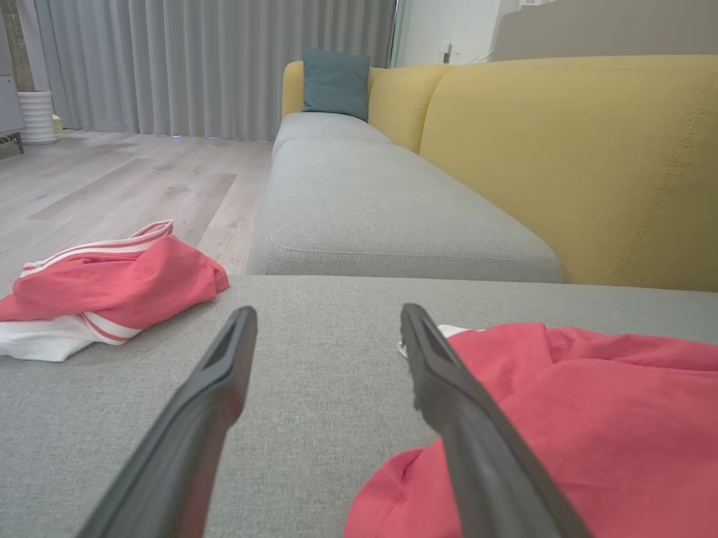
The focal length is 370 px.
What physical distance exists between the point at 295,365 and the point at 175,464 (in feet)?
0.74

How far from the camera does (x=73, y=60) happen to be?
9.654 feet

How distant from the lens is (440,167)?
4.452 ft

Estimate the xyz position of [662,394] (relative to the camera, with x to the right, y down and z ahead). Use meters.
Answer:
(0.172, 0.071, 0.213)

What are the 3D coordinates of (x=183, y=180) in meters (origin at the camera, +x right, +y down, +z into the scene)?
(-1.007, -0.512, 2.035)

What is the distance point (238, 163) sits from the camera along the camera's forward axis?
8.414ft

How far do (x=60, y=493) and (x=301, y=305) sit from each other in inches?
9.15

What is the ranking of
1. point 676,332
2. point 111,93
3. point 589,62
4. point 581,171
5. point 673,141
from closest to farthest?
point 676,332 < point 673,141 < point 581,171 < point 589,62 < point 111,93

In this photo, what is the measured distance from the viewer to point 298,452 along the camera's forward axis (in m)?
0.21

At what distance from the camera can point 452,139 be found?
50.84 inches

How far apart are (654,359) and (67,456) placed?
381mm

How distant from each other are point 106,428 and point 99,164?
8.459 ft

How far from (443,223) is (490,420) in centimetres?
64.7

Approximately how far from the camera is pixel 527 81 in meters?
0.94

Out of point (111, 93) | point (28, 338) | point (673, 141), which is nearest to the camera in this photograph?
point (28, 338)

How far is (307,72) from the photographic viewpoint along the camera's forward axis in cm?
253.5

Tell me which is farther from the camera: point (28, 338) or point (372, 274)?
point (372, 274)

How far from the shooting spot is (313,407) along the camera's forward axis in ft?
0.79

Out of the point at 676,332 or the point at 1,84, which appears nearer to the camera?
the point at 676,332

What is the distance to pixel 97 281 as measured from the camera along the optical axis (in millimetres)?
279

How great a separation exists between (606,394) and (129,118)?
13.247ft

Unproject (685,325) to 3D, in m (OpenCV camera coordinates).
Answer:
(0.350, 0.061, 0.407)

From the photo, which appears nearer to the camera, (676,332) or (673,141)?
(676,332)
